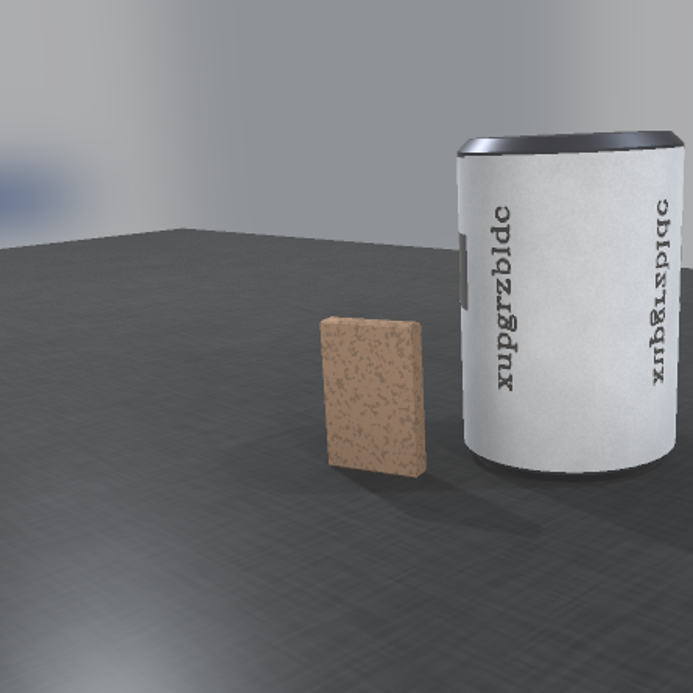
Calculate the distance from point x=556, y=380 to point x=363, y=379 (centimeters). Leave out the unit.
6.5
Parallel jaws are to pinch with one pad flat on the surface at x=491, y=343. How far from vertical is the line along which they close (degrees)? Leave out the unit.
90
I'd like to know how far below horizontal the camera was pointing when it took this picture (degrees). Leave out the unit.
13
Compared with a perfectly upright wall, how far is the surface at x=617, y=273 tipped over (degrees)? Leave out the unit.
0
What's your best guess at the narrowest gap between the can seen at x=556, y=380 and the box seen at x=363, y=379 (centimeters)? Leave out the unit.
1.7
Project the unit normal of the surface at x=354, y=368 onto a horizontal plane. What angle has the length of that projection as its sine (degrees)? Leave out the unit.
90
